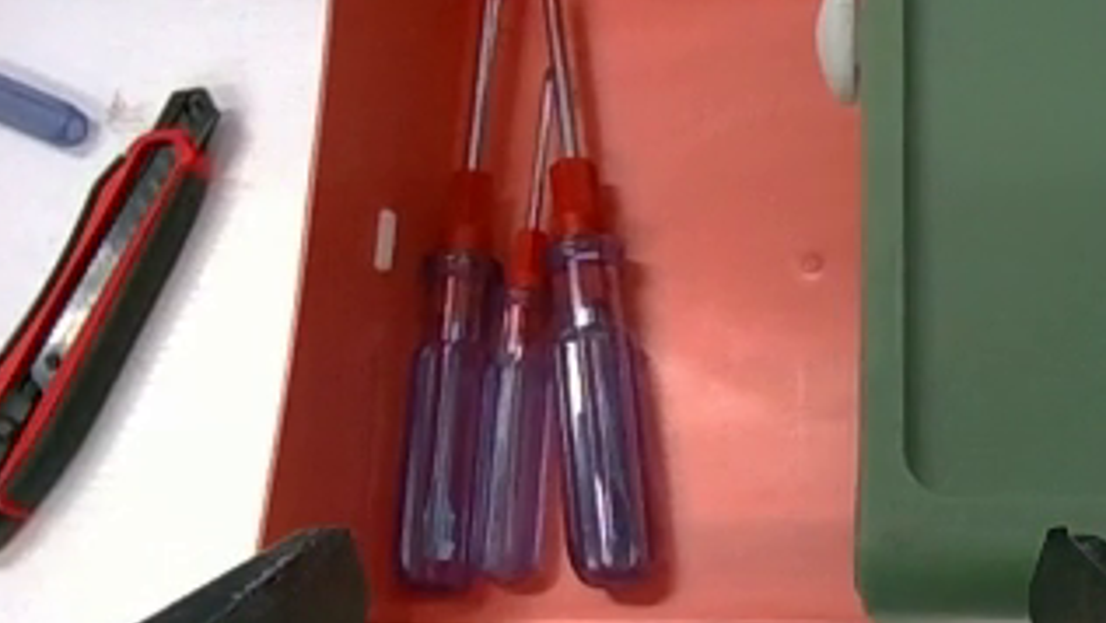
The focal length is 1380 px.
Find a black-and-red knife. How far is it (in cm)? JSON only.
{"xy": [12, 435], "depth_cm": 41.7}
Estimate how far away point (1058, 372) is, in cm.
16.8
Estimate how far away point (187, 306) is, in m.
0.44
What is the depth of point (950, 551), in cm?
16.4
